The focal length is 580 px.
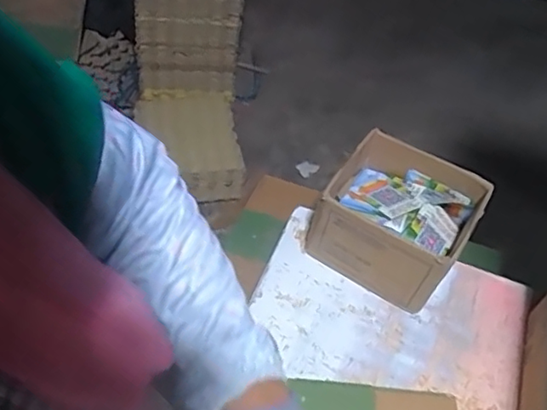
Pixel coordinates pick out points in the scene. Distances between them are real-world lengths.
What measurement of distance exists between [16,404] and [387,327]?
21.35 inches

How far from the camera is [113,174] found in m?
0.375

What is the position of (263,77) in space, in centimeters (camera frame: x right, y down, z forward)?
(-3.6, -44.9, 206.0)

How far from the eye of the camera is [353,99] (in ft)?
6.982

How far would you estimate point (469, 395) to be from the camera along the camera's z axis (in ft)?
2.219

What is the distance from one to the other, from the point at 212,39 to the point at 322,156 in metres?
0.512

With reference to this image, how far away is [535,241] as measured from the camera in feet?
6.373

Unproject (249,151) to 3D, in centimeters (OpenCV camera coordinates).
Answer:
(-7.6, -16.9, 184.7)

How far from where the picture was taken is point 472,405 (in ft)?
2.202

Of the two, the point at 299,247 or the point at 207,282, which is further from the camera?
the point at 299,247

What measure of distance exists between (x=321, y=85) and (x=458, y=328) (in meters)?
1.564

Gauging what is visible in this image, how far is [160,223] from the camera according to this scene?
40.0cm

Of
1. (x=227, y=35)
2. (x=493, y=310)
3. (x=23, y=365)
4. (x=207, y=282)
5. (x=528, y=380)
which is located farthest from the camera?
(x=227, y=35)

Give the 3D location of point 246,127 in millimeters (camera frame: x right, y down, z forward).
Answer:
(-89, -254, 1904)

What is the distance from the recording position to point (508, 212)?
1.993 meters

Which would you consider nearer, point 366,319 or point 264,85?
point 366,319

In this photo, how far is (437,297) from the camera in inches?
29.82

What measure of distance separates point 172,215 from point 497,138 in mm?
1833

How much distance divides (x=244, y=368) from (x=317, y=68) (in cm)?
196.8

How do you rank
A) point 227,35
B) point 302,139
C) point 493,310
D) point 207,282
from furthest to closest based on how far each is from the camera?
point 302,139 > point 227,35 > point 493,310 > point 207,282

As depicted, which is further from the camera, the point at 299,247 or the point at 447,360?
the point at 299,247

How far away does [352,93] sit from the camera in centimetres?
214.5

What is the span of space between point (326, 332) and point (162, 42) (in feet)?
3.914
